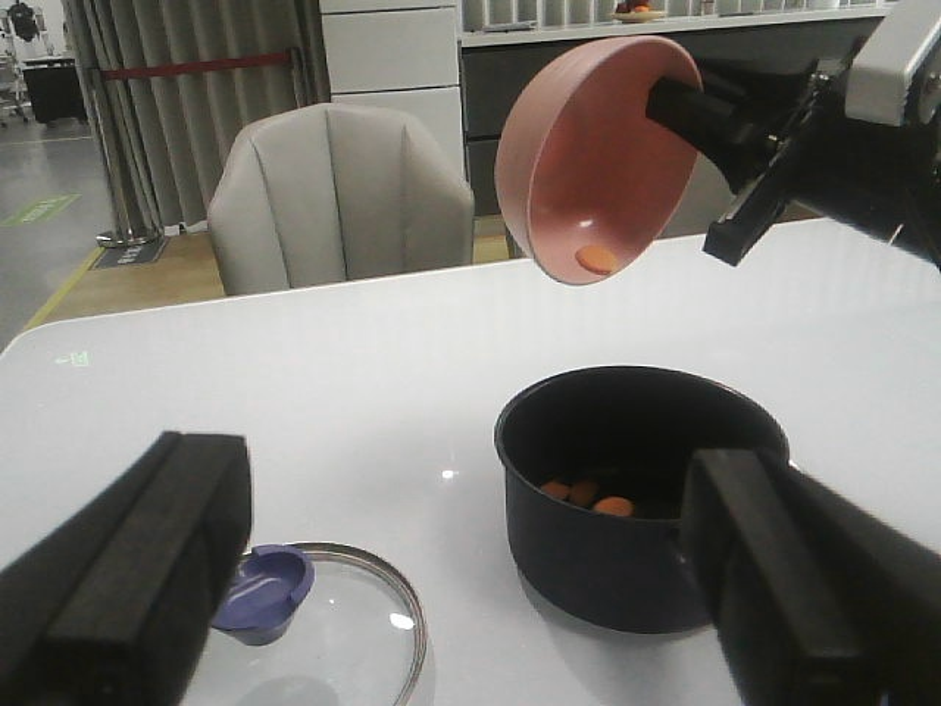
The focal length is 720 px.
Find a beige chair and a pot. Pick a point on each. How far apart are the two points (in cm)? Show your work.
Beige chair: at (331, 193), depth ≈ 142.0 cm
Pot: at (588, 559), depth ≈ 38.8 cm
Gap across the image ≈ 50.7 cm
Depth gap = 142.0 − 38.8 = 103.2 cm
Straight-line distance = √(gap across the image² + depth gap²) = √(50.7² + 103.2²) = 115.0 cm
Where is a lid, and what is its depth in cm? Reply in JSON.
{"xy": [340, 647], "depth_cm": 41.4}
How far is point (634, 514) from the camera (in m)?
0.495
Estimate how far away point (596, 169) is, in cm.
43.2
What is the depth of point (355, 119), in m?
1.415
